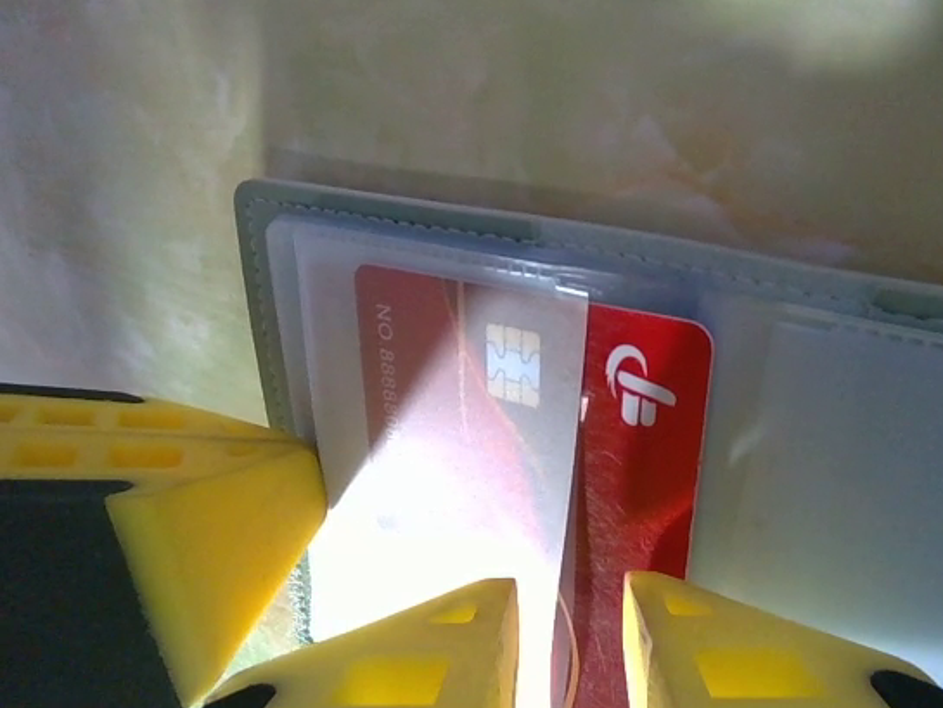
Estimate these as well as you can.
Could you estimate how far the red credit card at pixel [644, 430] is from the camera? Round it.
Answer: 3 inches.
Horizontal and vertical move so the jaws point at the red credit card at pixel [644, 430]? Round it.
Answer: Right 0 inches and up 1 inch.
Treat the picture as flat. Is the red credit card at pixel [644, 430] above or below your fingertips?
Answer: In the picture, the red credit card at pixel [644, 430] is above the fingertips.
